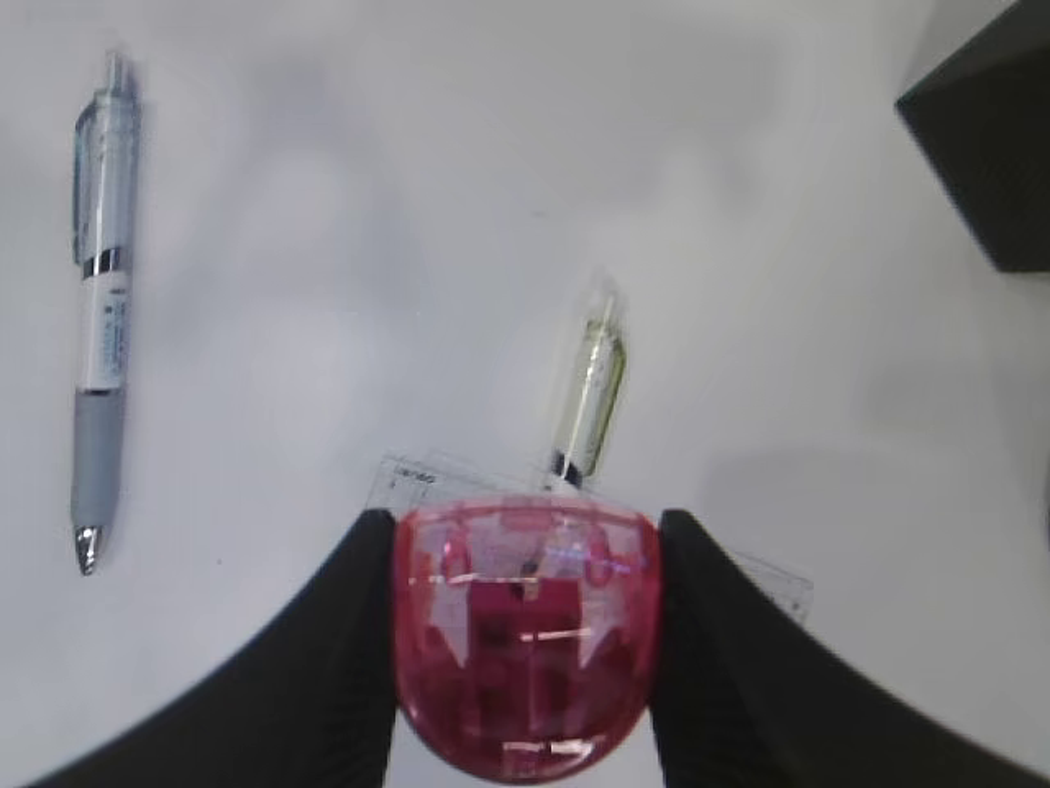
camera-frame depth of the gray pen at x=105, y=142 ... 23.2 cm
